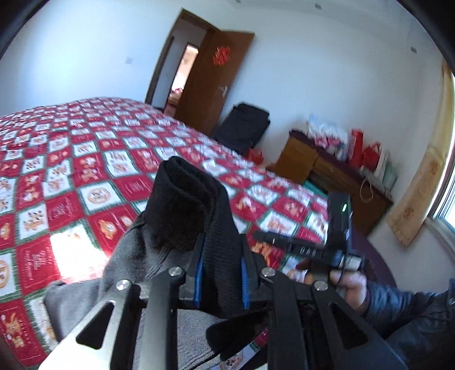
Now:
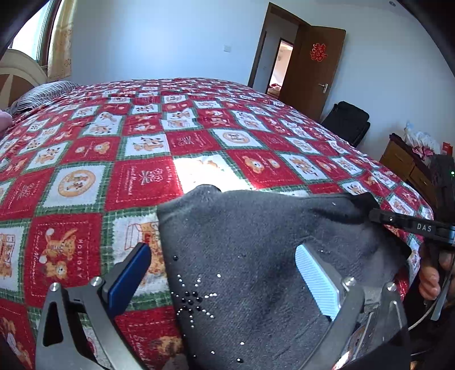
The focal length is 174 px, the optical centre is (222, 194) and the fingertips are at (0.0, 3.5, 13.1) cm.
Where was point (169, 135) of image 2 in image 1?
[47, 204]
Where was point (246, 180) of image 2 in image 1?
[100, 250]
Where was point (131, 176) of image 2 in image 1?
[28, 262]
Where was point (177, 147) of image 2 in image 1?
[53, 220]
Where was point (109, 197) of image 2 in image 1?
[21, 284]
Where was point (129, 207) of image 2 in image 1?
[34, 291]
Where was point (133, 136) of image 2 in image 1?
[23, 211]
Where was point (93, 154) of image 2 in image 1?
[1, 240]
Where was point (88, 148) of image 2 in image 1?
out of view
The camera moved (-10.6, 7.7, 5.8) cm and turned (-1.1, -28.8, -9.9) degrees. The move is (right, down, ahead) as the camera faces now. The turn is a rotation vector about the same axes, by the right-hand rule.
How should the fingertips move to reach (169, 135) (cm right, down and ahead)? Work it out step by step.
In image 1: (47, 204)
Lens distortion: significant, but it mostly cancels in the depth
Corrected for the turn = (47, 204) rotated by (1.1, 28.8, 9.9) degrees = (171, 183)
Parallax in y = 183 − 135 = 48 px
Pixels from centre = 183 − 194 = -11 px
Depth = (focal length × move down − pixels from centre × move ahead) / parallax = (174 × 7.7 − (-11) × 5.8) / 48 = (1339.8 − (-63.8)) / 48 = 1403.6 / 48 = 29.2 cm
Right of the camera ≈ -9.6 cm
Down from the camera ≈ -10.7 cm
From the fingertips = (right, down, depth) − fingertips = (-9.6, -10.7, 29.2) − (0.0, 3.5, 13.1) = (-9.6, -14.2, 16.1) cm
Between the fingers? no
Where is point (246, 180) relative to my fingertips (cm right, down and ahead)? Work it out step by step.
In image 1: (100, 250)
Lens distortion: too large to triangulate
Estimated depth ≈ 22.5 cm
Right of the camera = (x − centre x) × depth / focal length = (246 − 222) × 22.5 / 174 = 3.1 cm
Down from the camera = (y − centre y) × depth / focal length = (180 − 194) × 22.5 / 174 = -1.8 cm
From the fingertips = (right, down, depth) − fingertips = (3.1, -1.8, 22.5) − (0.0, 3.5, 13.1) = (3.1, -5.3, 9.4) cm
Between the fingers? no
